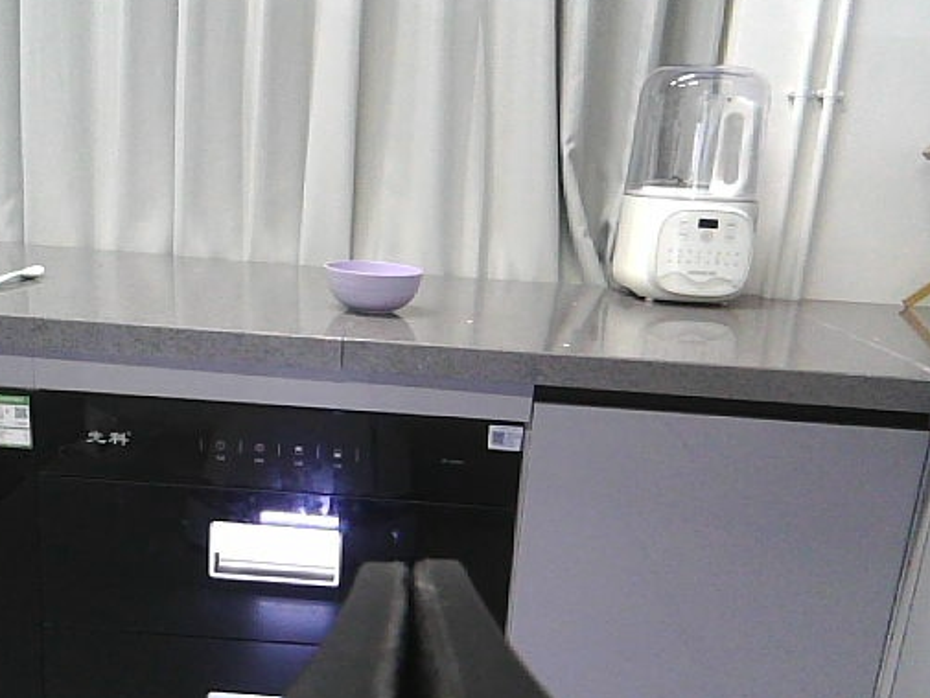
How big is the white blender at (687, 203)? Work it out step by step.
Real size ~ 36.3 cm
Endpoints: (676, 299), (705, 67)
Size in the image = sqrt((705 - 676)**2 + (299 - 67)**2) = 234 px
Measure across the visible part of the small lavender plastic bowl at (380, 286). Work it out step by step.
Real size ~ 11.5 cm
Endpoints: (330, 286), (418, 286)
Size in the image = 418 - 330 = 88 px
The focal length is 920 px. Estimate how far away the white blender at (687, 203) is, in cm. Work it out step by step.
Distance from the camera = focal length * real size / size in the image = 920 * 36.3 / 234 = 142.7 cm
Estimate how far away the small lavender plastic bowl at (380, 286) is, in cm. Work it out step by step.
Distance from the camera = focal length * real size / size in the image = 920 * 11.5 / 88 = 120.2 cm
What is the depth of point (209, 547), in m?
1.16
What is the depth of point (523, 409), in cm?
109.0
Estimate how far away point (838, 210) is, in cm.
162.2
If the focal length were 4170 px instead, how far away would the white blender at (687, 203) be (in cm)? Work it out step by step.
Distance from the camera = focal length * real size / size in the image = 4170 * 36.3 / 234 = 646.9 cm
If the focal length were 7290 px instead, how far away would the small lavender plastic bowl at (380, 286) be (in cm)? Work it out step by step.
Distance from the camera = focal length * real size / size in the image = 7290 * 11.5 / 88 = 952.7 cm
